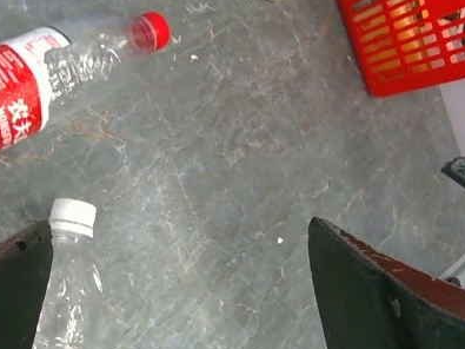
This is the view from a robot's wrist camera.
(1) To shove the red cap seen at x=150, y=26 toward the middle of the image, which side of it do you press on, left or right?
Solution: Left.
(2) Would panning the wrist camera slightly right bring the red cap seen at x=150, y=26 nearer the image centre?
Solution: No.
